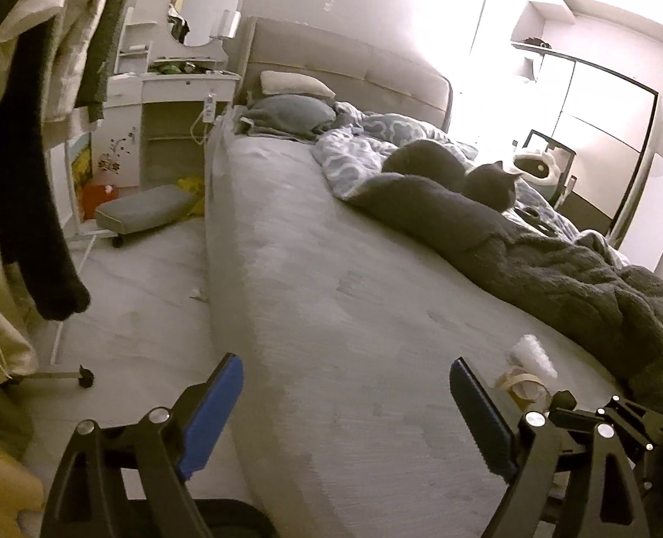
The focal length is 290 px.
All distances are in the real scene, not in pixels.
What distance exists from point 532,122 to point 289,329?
2.534 m

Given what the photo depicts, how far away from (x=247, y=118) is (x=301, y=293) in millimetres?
911

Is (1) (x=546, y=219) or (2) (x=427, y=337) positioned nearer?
(2) (x=427, y=337)

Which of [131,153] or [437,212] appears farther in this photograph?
[131,153]

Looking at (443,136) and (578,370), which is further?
(443,136)

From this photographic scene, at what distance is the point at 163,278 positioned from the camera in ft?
2.817

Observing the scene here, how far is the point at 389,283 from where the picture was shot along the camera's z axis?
1.146 feet

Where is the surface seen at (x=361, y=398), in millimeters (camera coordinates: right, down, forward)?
(24, 104, 213)

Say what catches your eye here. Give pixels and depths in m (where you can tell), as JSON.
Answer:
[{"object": "blanket", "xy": [556, 270]}, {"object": "cat", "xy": [488, 185], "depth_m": 0.469}]

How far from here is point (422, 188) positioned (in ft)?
1.393

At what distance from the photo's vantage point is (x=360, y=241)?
42.4cm

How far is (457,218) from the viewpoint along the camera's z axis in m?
0.401

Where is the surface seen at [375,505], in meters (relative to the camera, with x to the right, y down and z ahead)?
(0.028, 0.160, 0.143)

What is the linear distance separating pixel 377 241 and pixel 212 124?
1244 millimetres

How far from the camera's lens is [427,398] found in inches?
8.55

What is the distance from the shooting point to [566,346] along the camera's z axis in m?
0.305

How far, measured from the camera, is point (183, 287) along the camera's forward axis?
2.791 ft

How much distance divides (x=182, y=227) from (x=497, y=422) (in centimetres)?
129.8
